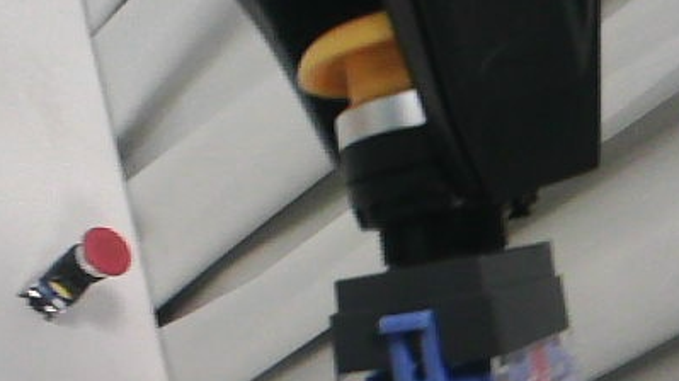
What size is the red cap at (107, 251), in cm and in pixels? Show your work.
Actual size ≈ 3.5 cm
Edges: (107, 228), (107, 274)
Apparent size = 274 - 228 = 46 px
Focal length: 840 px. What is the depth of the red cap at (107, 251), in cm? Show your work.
Depth = focal length · actual size / apparent size = 840 · 3.5 / 46 = 63.9 cm
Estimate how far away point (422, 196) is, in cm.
11.9
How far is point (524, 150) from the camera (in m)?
0.117
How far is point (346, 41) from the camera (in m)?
0.121
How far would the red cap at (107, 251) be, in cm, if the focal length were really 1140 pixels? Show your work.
Depth = focal length · actual size / apparent size = 1140 · 3.5 / 46 = 86.7 cm
